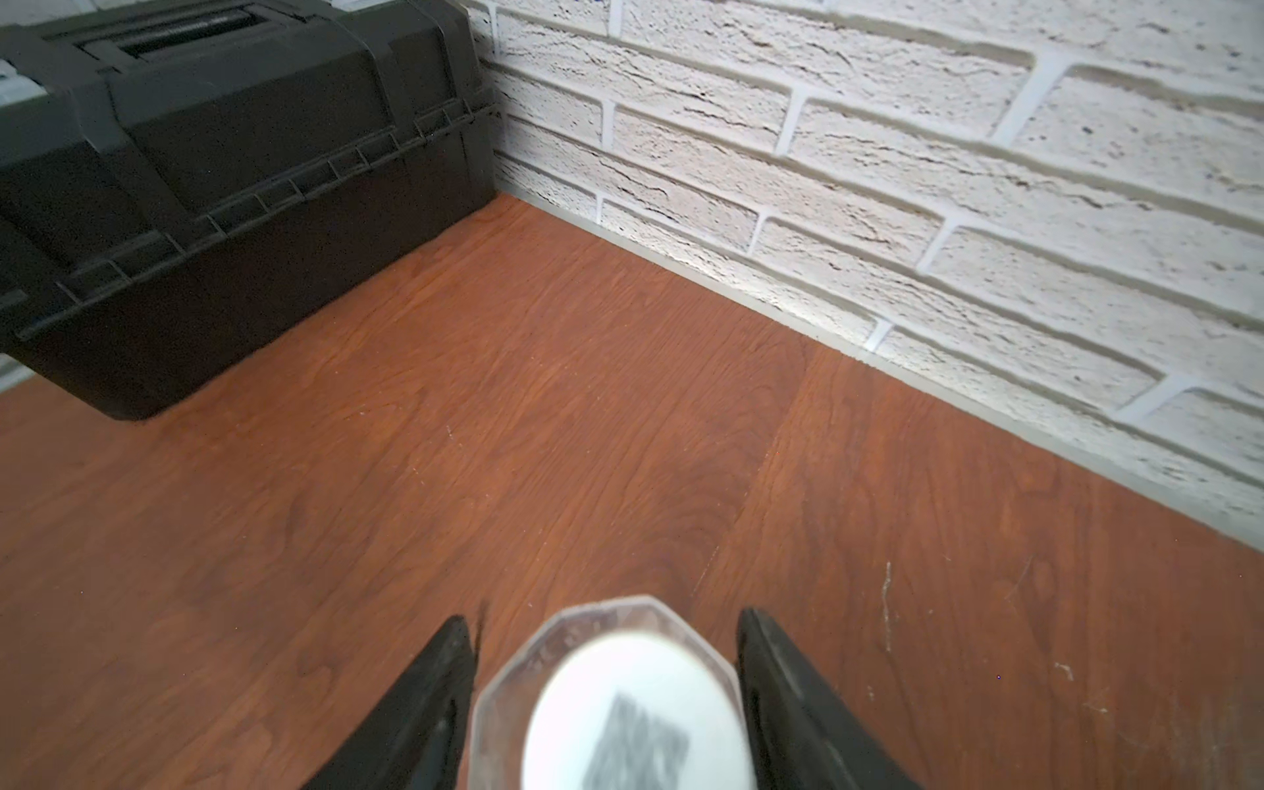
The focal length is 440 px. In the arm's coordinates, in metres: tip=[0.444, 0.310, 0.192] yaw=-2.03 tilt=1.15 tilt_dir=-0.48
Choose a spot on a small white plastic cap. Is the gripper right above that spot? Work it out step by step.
Small white plastic cap: pixel (636, 712)
Going straight down, the gripper lands at: (612, 640)
Offset right in the image ≈ 0.004 m
Offset up in the image ≈ -0.014 m
Image right, in the arm's axes = (cos(yaw), sin(yaw)) = (cos(-2.03), sin(-2.03)) = (-0.443, -0.896)
Image up, in the arm's axes = (-sin(yaw), cos(yaw)) = (0.896, -0.443)
Move = offset right × image right + offset up × image up = 0.004 × (-0.443, -0.896) + (-0.014) × (0.896, -0.443) = (-0.014, 0.003) m
New position = tip + move = (0.444, 0.310) + (-0.014, 0.003) = (0.430, 0.313) m
Length of the move = √((-0.014)² + 0.003²) = 0.014 m
Lined up (within 0.02 m)? 0.014 < 0.02, so yes
